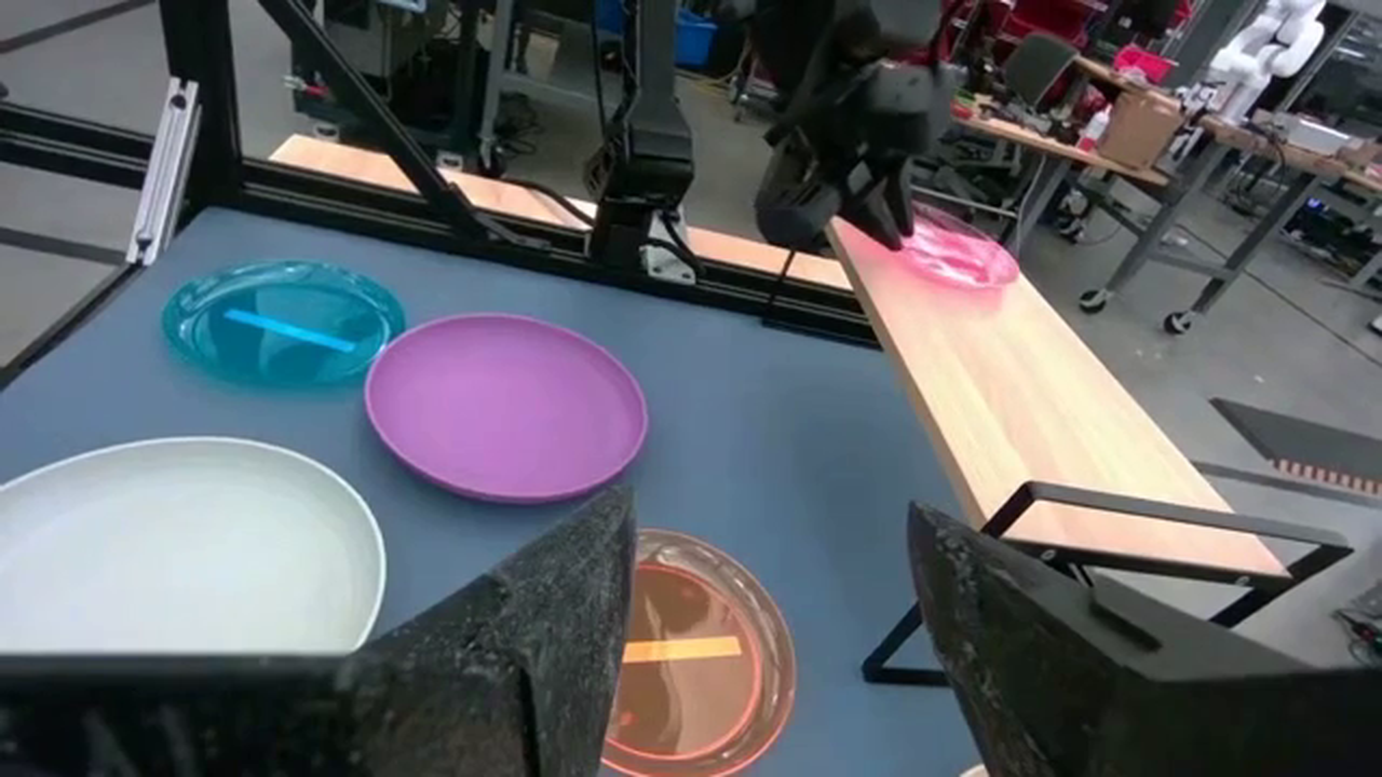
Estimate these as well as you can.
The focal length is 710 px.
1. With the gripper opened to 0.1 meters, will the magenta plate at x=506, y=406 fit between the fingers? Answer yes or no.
No.
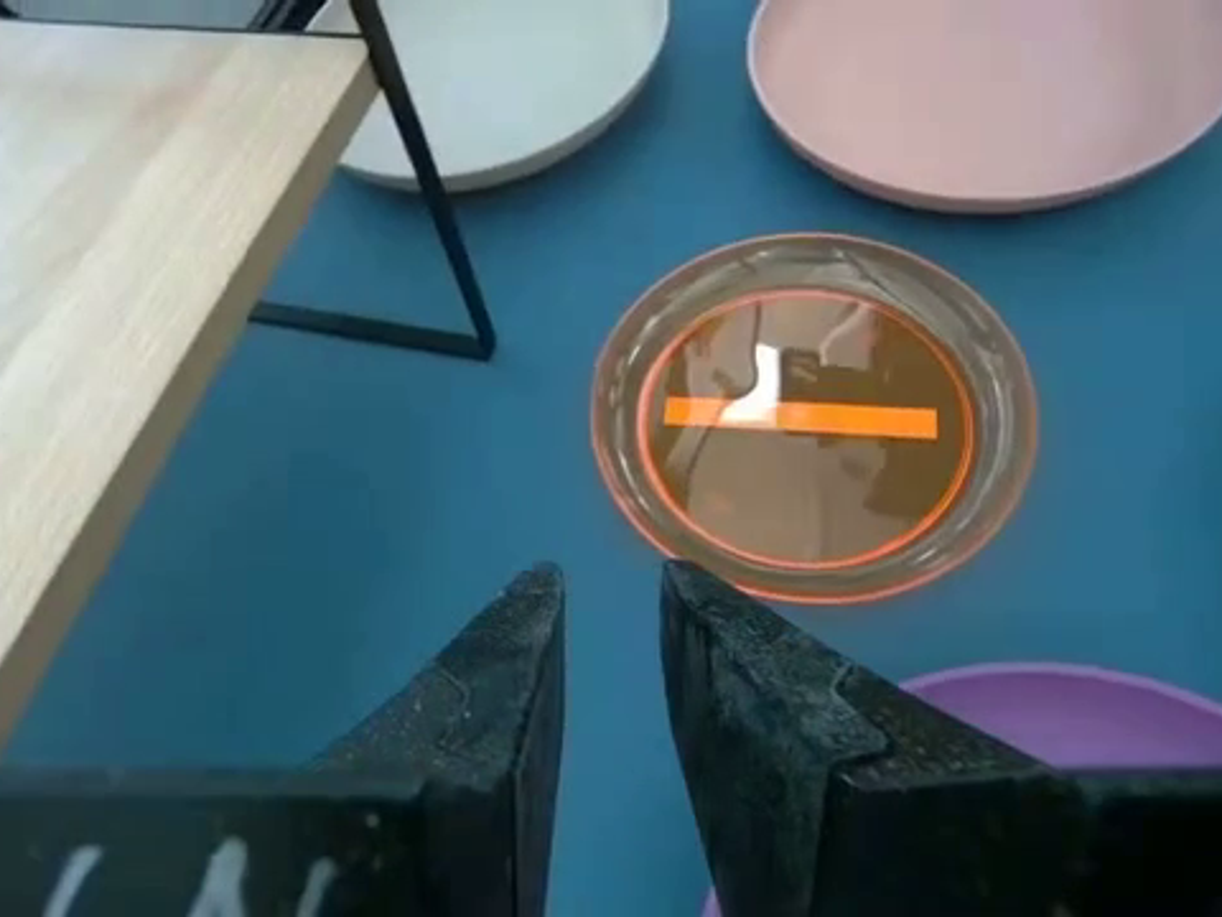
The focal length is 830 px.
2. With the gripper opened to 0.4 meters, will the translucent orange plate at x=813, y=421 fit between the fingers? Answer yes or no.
Yes.
